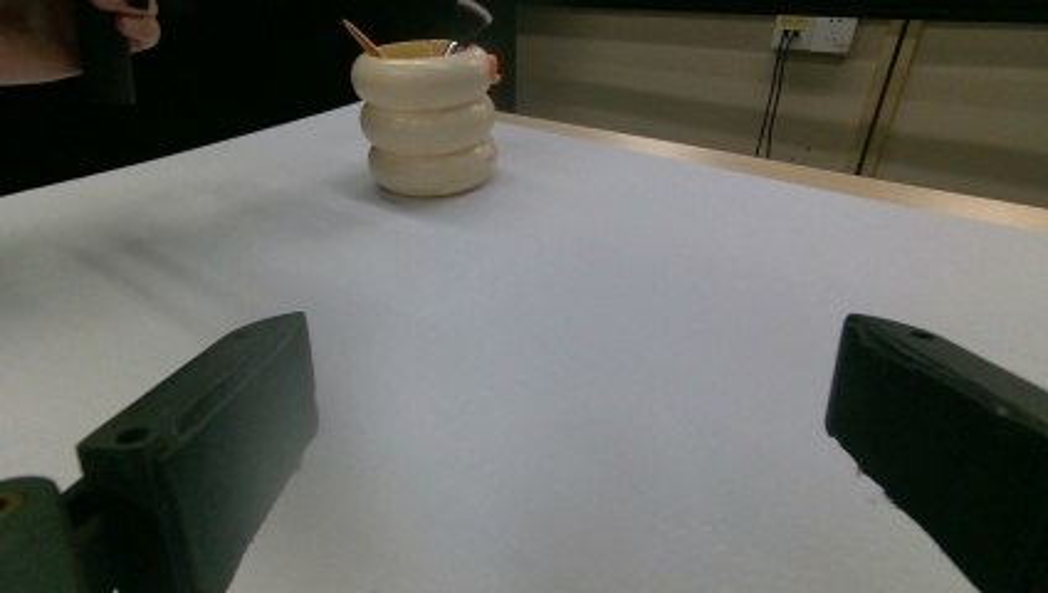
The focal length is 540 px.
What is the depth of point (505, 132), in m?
0.54
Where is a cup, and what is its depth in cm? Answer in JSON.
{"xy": [426, 112], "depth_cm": 36.9}
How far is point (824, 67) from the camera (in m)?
1.27
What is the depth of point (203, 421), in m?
0.06
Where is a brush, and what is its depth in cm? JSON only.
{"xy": [475, 28], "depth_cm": 39.3}
